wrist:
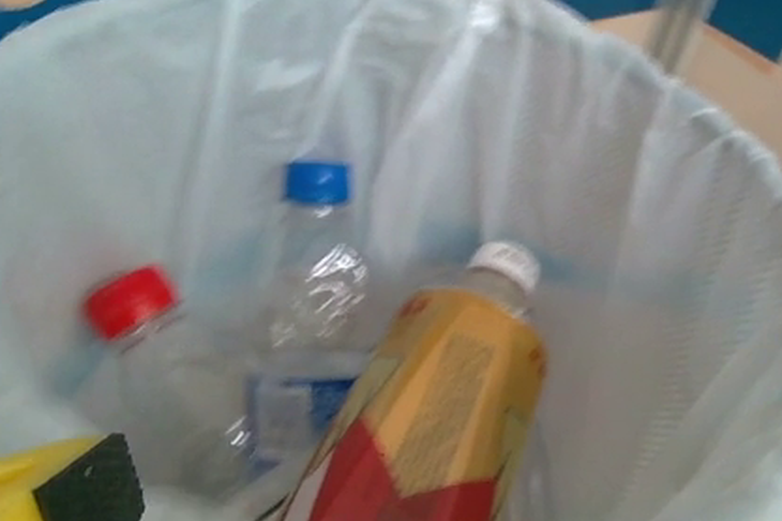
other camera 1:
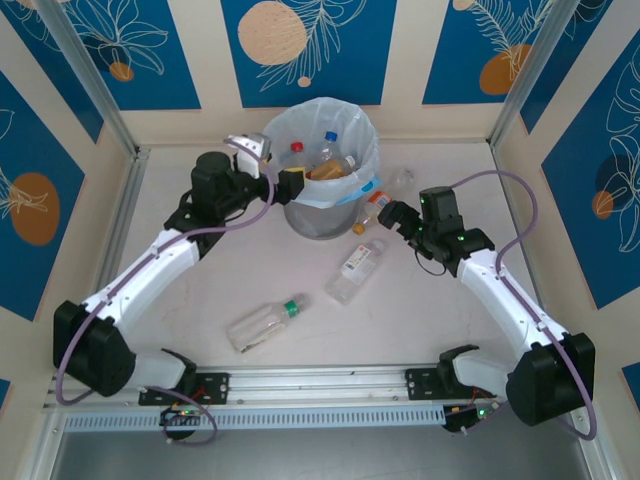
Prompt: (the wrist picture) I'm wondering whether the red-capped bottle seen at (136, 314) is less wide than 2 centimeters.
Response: no

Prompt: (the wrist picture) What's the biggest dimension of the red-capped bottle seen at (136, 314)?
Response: around 9.1 centimeters

